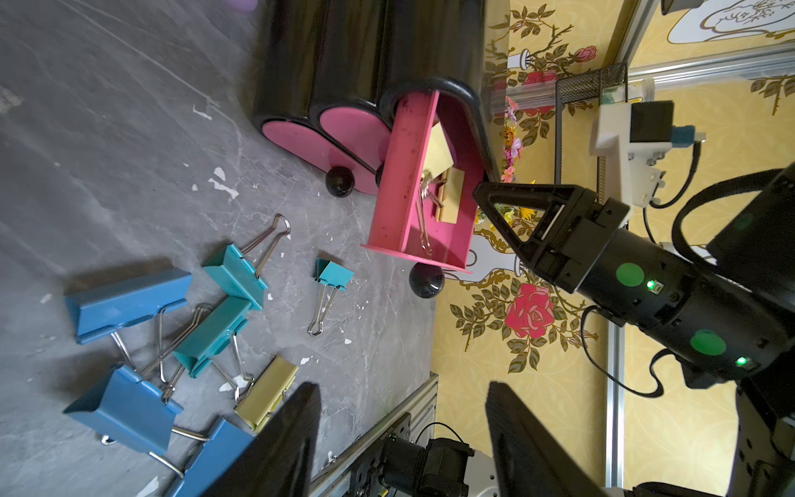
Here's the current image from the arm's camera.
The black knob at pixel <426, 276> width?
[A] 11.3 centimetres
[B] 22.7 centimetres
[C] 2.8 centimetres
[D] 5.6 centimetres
C
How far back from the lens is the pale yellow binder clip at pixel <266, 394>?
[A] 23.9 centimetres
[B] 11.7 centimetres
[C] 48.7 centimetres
A
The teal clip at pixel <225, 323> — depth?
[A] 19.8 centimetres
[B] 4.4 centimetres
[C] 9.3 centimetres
A
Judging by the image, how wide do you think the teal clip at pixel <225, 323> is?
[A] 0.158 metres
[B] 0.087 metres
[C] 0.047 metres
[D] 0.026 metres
D
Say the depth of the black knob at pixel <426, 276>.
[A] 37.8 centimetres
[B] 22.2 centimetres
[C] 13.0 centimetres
B
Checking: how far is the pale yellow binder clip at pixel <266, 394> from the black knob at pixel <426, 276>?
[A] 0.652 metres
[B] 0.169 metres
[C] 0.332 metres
B
